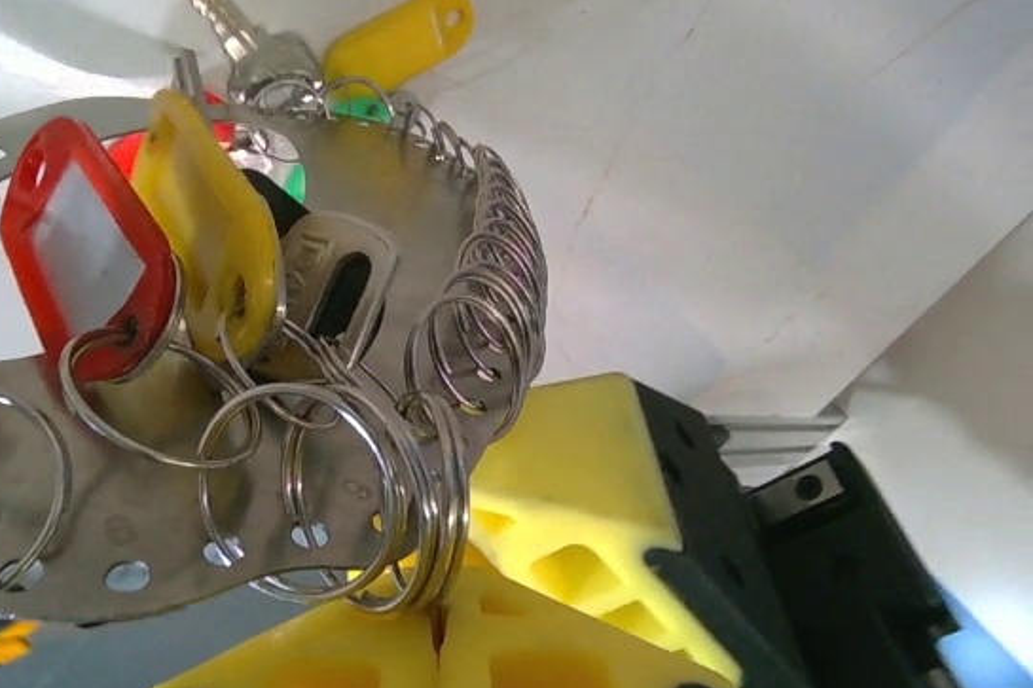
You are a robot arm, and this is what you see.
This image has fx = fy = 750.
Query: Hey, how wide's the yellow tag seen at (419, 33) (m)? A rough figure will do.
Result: 0.02 metres.
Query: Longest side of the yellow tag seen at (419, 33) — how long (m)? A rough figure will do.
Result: 0.05 metres.
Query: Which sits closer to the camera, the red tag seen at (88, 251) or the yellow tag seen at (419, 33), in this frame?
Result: The red tag.
